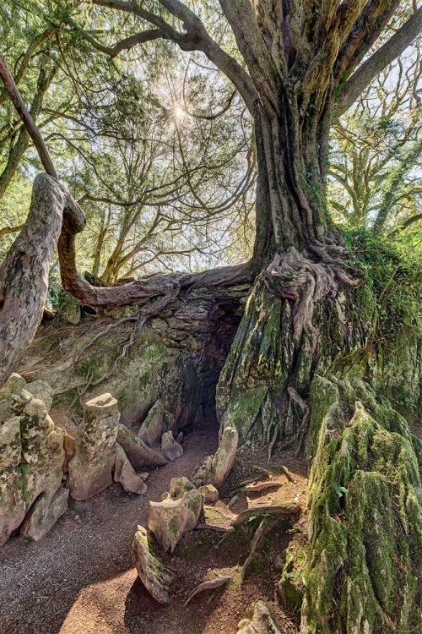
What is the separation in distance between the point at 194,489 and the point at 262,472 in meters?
0.75

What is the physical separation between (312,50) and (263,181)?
1810 mm

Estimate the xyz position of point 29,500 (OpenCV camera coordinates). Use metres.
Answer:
(-1.42, 1.44, 2.18)

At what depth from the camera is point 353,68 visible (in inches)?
180

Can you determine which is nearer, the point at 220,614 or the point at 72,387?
the point at 220,614

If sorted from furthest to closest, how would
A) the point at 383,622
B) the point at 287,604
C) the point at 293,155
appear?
the point at 293,155, the point at 287,604, the point at 383,622

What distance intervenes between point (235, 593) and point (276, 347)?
224 centimetres

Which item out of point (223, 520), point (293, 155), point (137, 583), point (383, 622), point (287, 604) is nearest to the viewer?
point (383, 622)

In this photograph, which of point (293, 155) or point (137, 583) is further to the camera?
point (293, 155)

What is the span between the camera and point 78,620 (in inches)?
64.2

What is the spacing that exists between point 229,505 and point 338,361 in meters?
2.00

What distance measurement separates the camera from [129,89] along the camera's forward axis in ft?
19.7

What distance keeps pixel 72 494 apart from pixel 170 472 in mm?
1032

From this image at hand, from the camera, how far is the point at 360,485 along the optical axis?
1658 millimetres

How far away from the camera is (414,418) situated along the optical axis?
3.71m

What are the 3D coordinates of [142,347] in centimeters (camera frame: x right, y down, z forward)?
(-110, 49, 444)

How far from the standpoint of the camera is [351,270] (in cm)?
379

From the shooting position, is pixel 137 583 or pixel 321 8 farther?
pixel 321 8

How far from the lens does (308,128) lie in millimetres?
4562

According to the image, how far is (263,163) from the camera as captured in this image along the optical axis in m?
4.86

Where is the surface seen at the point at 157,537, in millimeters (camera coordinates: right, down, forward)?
(-390, 1601, 2027)

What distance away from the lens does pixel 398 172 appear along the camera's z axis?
20.3ft

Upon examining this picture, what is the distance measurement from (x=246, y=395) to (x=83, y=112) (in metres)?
7.27
